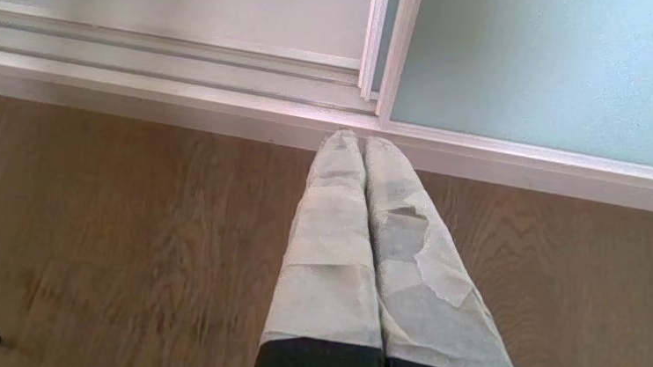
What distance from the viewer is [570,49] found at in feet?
1.798

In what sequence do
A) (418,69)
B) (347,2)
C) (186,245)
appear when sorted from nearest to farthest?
(418,69), (186,245), (347,2)

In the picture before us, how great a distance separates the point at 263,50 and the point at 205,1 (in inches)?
4.61

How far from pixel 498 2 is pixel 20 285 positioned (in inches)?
24.27

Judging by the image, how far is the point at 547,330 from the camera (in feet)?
2.276

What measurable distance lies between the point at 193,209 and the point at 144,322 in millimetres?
151

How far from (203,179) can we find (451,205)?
0.328 meters

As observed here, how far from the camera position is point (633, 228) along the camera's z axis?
757 mm

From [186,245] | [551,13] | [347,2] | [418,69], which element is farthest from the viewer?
[347,2]

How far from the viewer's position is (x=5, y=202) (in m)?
0.713

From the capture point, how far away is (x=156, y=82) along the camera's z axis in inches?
28.77

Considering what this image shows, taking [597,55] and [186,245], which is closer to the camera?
[597,55]

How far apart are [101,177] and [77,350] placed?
0.728 feet

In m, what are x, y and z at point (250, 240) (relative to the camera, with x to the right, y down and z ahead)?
(-0.096, 0.072, 0.713)

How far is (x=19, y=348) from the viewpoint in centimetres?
64.0

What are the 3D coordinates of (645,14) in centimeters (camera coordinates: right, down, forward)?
(27.6, -14.6, 49.7)

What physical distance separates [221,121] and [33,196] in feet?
0.859

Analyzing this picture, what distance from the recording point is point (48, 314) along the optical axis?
2.160 feet

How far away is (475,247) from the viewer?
0.730 meters

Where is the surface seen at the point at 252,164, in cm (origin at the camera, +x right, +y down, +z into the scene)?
(-10.0, -2.6, 75.9)

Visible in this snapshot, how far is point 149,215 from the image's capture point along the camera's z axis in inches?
28.32

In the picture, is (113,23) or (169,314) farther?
(113,23)

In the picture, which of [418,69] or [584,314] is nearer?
[418,69]
